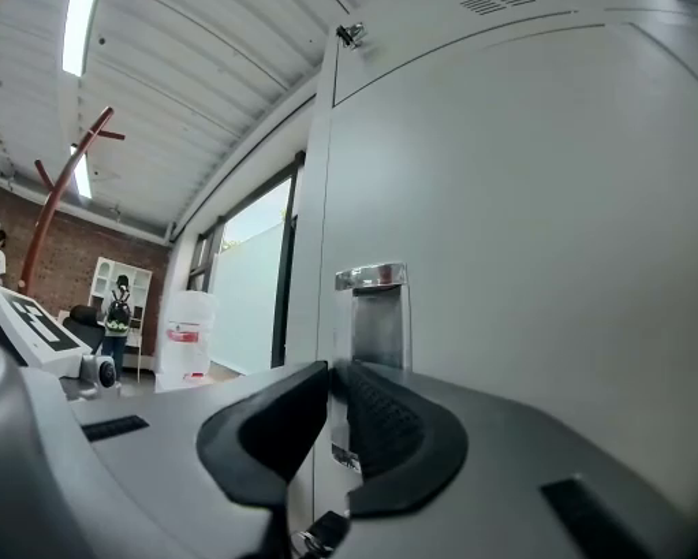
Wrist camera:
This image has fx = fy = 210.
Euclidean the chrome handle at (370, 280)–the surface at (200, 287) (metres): 3.30
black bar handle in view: false
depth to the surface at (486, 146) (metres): 0.10
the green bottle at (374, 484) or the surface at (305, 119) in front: can't see any green bottle
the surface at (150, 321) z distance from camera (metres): 2.80
